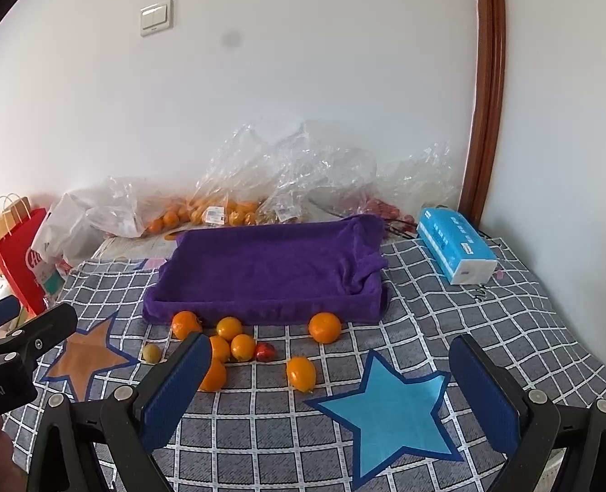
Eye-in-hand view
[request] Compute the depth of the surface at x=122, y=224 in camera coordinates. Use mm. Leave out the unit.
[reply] 542
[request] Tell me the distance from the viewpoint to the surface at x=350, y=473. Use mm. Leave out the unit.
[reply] 199
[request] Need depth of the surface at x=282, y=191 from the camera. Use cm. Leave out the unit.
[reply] 56.2
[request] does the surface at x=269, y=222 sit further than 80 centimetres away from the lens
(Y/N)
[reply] N.
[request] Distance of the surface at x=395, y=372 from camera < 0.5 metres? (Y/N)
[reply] Y.
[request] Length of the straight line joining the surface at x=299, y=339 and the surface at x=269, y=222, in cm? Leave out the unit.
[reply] 28.9
